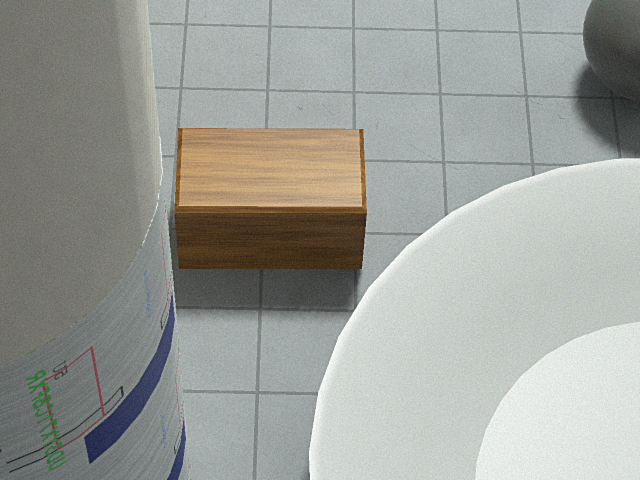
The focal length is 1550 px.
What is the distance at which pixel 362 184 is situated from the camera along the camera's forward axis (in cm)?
43.0

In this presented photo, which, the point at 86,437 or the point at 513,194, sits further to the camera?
the point at 513,194

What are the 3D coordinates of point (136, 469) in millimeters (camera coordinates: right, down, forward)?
(-37, 46, 311)

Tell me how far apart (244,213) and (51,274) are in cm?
18.7

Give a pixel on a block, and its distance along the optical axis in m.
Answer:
(270,198), 0.426 m

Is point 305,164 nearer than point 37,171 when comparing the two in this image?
No

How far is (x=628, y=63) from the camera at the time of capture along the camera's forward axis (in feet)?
1.51

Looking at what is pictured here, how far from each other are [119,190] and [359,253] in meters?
0.20

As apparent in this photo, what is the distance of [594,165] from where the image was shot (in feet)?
1.46

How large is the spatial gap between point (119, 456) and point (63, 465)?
0.055 ft

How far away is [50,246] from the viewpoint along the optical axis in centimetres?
23.4

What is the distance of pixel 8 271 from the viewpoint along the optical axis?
23.1cm

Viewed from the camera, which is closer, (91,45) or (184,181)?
(91,45)

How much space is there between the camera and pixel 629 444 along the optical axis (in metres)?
0.41

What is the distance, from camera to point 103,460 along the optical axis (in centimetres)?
29.5

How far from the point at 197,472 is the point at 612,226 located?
136 millimetres

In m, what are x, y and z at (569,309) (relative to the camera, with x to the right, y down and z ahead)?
(0.070, 0.019, 0.435)

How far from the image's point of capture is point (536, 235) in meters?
0.44
